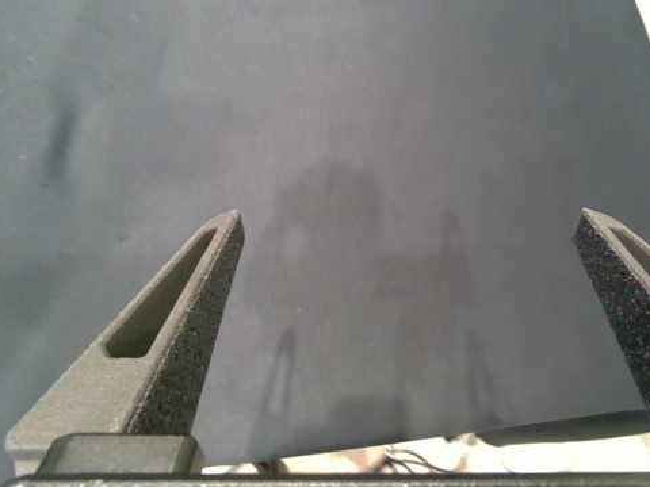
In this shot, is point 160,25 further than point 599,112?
Yes

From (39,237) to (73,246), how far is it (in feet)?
0.066

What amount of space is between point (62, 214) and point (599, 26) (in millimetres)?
387

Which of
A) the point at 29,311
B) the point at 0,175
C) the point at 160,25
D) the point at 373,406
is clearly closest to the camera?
the point at 373,406

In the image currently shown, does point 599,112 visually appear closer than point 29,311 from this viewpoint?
No

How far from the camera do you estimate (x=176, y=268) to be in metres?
0.102

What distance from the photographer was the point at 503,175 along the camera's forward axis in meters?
0.273

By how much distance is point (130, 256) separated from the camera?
0.260 metres

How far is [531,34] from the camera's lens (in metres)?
0.307

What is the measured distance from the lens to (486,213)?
0.265 m

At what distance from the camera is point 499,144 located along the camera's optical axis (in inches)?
11.02

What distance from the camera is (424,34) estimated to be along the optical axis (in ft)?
1.010

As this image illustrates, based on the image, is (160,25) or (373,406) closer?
(373,406)

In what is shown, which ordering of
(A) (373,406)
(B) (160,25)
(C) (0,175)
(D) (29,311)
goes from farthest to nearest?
(B) (160,25) → (C) (0,175) → (D) (29,311) → (A) (373,406)

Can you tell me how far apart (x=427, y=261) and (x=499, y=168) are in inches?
3.19

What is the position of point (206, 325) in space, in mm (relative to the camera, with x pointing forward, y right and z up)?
(103, -27, -19)

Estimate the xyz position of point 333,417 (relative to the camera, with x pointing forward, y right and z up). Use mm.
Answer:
(231, 5, -91)

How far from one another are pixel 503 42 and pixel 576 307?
0.637 ft

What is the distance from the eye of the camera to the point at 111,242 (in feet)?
0.862

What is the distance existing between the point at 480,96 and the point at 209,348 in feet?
0.857

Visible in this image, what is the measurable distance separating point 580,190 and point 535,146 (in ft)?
0.133

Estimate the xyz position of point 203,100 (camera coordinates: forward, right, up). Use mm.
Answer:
(291, -77, 92)

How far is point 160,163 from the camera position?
0.278 meters
